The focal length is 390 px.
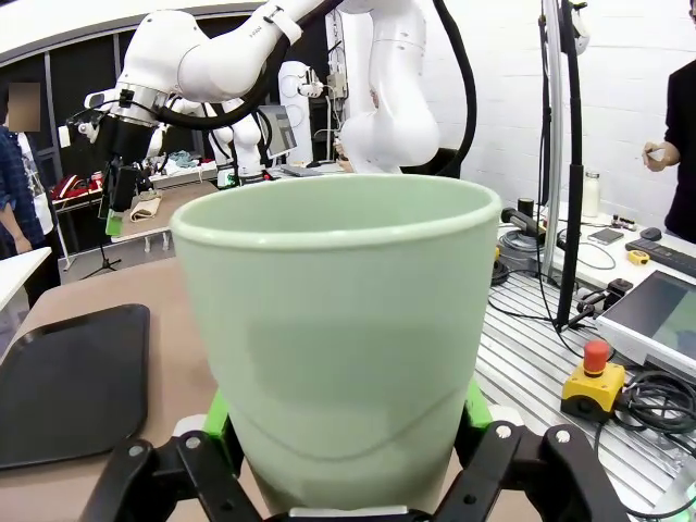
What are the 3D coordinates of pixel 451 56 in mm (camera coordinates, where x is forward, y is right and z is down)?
(3013, 909, -1864)

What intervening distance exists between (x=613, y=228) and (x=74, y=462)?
140.4cm

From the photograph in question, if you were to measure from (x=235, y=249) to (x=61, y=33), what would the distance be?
198.78 inches

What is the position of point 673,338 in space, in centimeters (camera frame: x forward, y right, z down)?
(50.4, 56.2, 11.9)

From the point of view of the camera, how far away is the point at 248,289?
69mm

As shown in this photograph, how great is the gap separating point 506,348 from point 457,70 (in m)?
3.062

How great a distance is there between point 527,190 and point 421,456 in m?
3.000

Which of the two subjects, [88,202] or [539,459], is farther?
[88,202]

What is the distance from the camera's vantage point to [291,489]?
9.4 cm

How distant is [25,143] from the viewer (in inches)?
61.20

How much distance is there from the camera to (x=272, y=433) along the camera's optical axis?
0.281ft

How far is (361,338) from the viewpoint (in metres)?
0.071

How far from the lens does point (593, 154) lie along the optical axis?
2150 mm

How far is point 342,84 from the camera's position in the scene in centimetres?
476.6

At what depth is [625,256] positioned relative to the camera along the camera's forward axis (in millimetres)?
857

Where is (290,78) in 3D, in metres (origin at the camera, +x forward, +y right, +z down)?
(3.047, -0.481, -1.612)

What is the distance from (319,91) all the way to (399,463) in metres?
3.123

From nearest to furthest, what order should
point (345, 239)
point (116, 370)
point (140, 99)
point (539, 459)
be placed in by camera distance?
point (345, 239) → point (539, 459) → point (116, 370) → point (140, 99)

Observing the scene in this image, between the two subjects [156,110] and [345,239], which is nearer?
[345,239]

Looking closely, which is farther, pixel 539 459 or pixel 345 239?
pixel 539 459

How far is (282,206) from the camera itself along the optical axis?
13.2cm

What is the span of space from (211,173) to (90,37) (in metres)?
2.371

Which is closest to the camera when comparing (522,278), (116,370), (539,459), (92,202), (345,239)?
(345,239)
